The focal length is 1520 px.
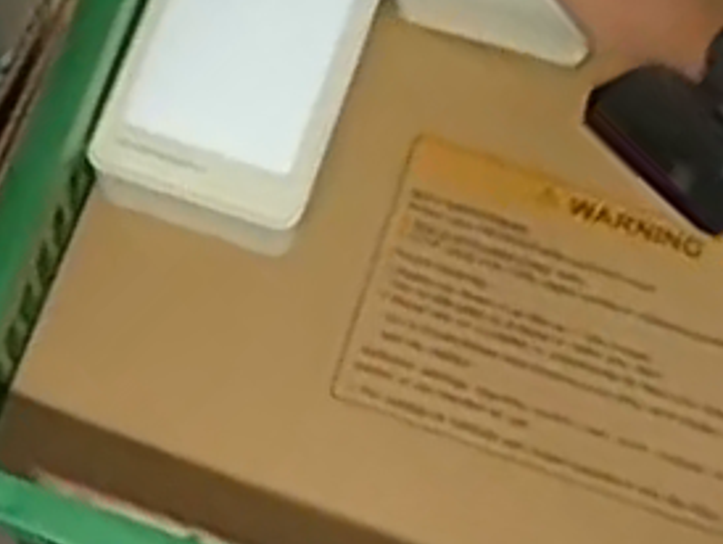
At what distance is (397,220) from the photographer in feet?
2.416

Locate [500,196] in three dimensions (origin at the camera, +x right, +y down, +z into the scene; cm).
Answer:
(6.6, -3.7, 74.3)

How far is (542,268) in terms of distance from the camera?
0.738m

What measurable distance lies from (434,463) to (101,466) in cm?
15.3

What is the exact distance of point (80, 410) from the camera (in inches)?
27.23

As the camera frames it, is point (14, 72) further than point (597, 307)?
No

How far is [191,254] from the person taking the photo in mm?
716

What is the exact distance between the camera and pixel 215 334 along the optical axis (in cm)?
70.9

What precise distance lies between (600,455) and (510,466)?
0.042m

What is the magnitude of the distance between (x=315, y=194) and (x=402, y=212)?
0.046 m

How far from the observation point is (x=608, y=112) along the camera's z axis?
1.823 feet

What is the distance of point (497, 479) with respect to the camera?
0.710 meters

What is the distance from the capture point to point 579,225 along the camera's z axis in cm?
74.6

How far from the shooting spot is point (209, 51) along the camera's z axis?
698 millimetres

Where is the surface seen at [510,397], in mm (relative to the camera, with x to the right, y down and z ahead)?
(69, 58, 723)

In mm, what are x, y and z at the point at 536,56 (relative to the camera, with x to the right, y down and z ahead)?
(83, -103, 734)

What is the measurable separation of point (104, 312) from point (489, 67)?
220 mm

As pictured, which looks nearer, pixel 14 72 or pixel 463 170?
pixel 14 72

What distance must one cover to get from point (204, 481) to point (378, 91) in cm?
20.7

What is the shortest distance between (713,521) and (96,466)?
0.927ft
